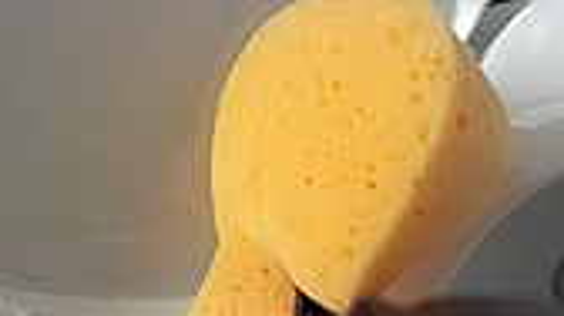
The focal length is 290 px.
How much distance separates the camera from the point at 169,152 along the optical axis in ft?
0.665

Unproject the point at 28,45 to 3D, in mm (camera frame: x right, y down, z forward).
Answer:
(-124, -58, 147)

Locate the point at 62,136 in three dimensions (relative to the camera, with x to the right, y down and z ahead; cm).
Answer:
(-12.7, -1.5, 17.5)

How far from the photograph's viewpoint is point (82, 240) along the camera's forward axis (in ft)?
0.680

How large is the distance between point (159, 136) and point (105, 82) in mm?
44

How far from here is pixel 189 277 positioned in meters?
0.238

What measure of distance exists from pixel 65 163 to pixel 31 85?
5.1 centimetres

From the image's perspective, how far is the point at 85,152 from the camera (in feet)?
0.603

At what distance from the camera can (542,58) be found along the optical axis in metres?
0.159

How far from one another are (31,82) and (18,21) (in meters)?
0.030

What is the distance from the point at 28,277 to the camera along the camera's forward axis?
0.198 metres

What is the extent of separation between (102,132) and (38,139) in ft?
0.115

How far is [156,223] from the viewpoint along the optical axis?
220 mm

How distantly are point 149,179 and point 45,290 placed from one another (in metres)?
0.106

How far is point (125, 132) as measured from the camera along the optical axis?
0.182 metres

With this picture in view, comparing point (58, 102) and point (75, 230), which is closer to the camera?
point (58, 102)

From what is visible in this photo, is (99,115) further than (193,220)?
No

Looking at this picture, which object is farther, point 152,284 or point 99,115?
point 152,284

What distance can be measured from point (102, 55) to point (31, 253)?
146mm

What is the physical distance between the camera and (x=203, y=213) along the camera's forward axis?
0.746ft

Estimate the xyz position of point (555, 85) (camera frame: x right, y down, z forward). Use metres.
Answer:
(0.149, -0.040, 0.154)
